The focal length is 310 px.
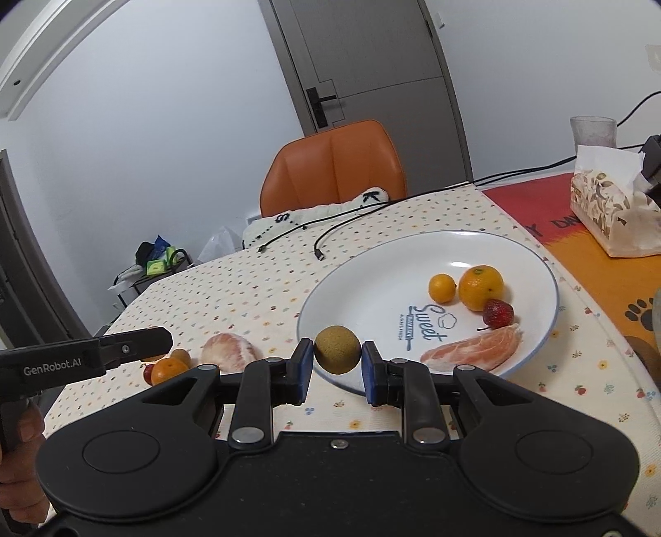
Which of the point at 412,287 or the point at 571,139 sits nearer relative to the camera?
the point at 412,287

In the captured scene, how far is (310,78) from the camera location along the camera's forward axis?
56.23 inches

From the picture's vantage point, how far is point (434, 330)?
23.9cm

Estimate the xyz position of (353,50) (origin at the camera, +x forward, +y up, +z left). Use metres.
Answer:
(1.350, 1.204, -0.071)

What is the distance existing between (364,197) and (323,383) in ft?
2.087

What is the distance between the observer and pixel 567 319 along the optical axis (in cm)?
19.3

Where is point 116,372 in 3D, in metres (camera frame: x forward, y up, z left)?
(0.331, -0.139, 0.312)

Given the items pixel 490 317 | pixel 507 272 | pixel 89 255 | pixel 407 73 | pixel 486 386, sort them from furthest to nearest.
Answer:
pixel 89 255, pixel 407 73, pixel 507 272, pixel 490 317, pixel 486 386

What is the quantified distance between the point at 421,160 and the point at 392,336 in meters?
1.619

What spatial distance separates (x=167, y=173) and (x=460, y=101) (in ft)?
5.920

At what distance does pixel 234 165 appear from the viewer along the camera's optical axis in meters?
1.666

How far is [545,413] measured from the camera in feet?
0.183

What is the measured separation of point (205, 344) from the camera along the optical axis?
306mm

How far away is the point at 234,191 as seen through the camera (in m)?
1.740

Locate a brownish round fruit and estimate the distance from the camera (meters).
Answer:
(337, 350), 0.132 meters

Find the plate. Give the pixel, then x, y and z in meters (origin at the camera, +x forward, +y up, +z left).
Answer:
(536, 264), at (0.214, 0.007, -0.159)

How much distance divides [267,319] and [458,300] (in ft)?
0.672

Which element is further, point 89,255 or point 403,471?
point 89,255

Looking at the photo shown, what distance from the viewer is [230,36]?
1.286m
